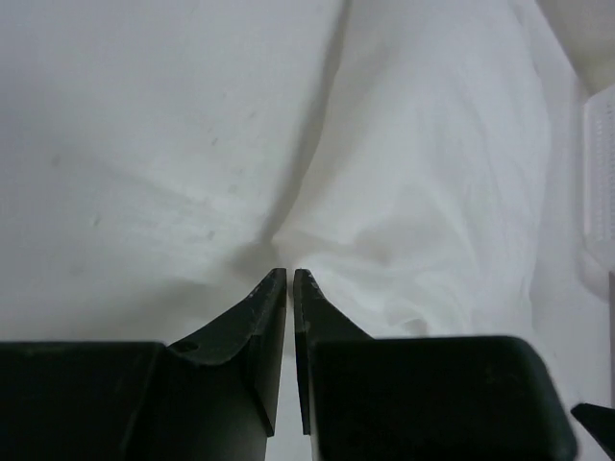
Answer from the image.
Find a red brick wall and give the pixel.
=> There isn't a red brick wall in this view.
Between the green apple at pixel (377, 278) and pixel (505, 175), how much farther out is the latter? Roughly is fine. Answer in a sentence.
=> I can't spot any green apple.
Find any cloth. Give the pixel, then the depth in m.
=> (432, 192), 0.29 m
